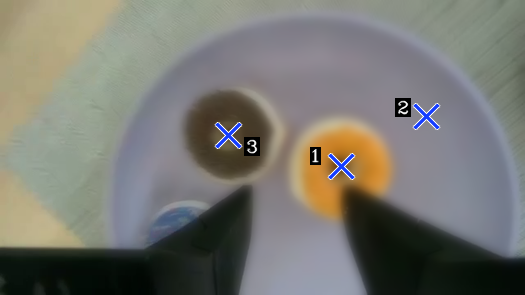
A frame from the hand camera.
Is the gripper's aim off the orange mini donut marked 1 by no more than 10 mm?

no

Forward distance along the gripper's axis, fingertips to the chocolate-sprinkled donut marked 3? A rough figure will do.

26 mm

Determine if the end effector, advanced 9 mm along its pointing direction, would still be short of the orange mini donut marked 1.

yes

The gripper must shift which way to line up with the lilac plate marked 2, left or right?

right

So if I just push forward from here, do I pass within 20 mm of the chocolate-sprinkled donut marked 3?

no

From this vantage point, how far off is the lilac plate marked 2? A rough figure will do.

127 mm

